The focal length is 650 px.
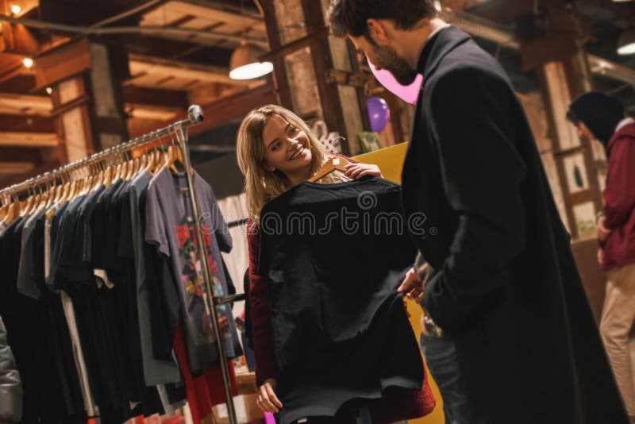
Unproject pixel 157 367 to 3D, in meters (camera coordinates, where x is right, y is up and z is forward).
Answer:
(-0.75, -0.72, 3.05)

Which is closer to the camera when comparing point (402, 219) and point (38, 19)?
point (402, 219)

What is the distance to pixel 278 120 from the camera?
2367mm

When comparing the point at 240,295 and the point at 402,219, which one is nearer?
the point at 402,219

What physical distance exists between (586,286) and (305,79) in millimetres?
4855

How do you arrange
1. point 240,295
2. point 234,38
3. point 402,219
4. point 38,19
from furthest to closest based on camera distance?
point 234,38 → point 38,19 → point 240,295 → point 402,219

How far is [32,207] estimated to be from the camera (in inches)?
151

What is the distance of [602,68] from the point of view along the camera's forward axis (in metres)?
10.4

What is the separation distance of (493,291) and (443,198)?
227 millimetres

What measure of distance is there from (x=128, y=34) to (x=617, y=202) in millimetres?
5191

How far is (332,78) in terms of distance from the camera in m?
4.69

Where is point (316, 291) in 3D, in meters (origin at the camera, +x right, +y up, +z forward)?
(0.00, -0.26, 2.15)

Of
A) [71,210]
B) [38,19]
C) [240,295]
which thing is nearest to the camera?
[240,295]

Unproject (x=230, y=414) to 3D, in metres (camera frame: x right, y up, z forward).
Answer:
(-0.39, -0.92, 2.96)

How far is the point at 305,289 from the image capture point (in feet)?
7.06

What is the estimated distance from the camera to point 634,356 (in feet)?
14.3

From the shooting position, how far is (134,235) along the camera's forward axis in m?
3.12

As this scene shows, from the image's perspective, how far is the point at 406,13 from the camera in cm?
154

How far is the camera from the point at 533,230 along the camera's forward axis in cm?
139

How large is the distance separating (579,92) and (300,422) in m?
7.51

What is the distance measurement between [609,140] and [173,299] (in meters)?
2.98

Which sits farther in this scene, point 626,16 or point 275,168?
point 626,16

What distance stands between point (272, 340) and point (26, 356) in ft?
6.39
